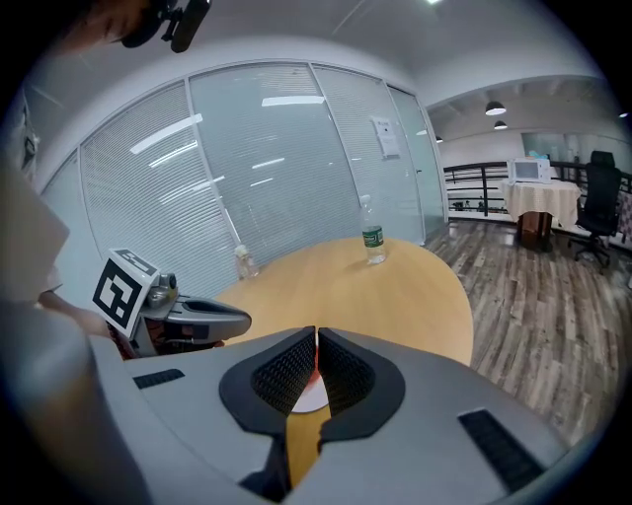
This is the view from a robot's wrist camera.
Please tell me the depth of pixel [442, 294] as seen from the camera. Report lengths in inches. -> 10.6 in.
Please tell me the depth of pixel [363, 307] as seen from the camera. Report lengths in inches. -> 13.2 in.
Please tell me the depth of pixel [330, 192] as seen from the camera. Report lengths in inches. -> 45.5 in.
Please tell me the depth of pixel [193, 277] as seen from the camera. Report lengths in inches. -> 32.8 in.
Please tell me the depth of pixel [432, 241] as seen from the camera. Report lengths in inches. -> 75.1 in.
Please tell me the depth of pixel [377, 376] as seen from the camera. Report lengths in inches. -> 1.8 in.
